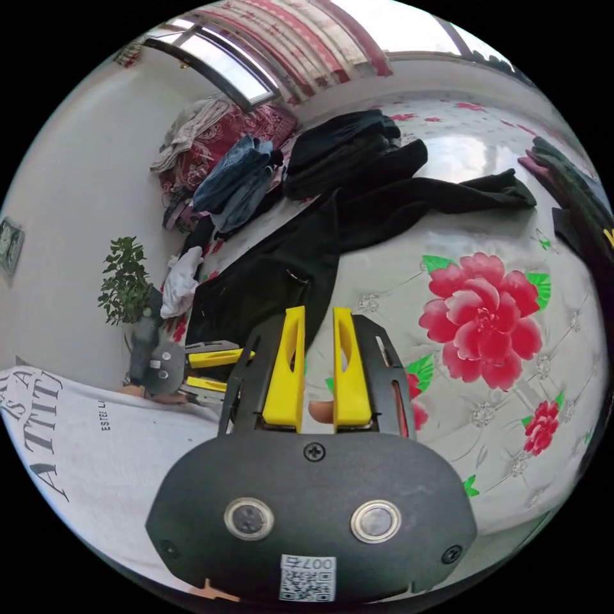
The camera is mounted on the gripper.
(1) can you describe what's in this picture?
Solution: a fisheye view over a black and yellow gripper shows a floral-covered surface with dark clothes laid out and piled on it, a leafy green plant to the left, and a window with red and white curtains behind.
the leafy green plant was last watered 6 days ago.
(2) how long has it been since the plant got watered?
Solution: 6 days
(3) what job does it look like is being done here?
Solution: it looks like someone is using hand-held grippers to sort or fold clothes.
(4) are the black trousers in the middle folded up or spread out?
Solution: they're spread out across the surface, not folded up.
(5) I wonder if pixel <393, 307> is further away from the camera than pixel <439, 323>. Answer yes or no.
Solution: yes
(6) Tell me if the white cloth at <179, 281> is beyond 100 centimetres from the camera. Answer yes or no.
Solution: no
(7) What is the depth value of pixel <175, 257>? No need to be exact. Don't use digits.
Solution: one hundred five centimetres
